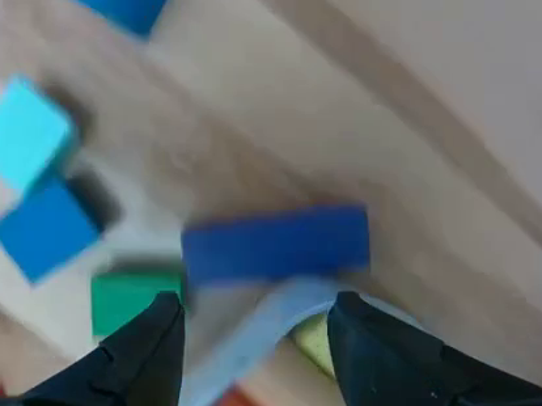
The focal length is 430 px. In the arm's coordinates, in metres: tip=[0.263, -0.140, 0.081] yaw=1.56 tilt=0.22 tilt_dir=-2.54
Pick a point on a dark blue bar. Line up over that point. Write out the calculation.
Dark blue bar: pixel (276, 245)
Going straight down, the gripper lands at: (261, 261)
Gap right in the image ~ 0.006 m
Gap up in the image ~ 0.007 m
Image right, in the arm's axes = (cos(yaw), sin(yaw)) = (cos(1.56), sin(1.56)) = (0.011, 1.000)
Image up, in the arm's axes = (-sin(yaw), cos(yaw)) = (-1.000, 0.011)
Move = gap right * image right + gap up * image up = 0.006 * (0.011, 1.000) + 0.007 * (-1.000, 0.011) = (-0.007, 0.006) m
Goal = tip + move = (0.263, -0.140) + (-0.007, 0.006) = (0.256, -0.134) m
Distance to move = sqrt((-0.007)**2 + 0.006**2) = 0.009 m
Already lined up (within 0.02 m)? 0.009 < 0.02, so yes
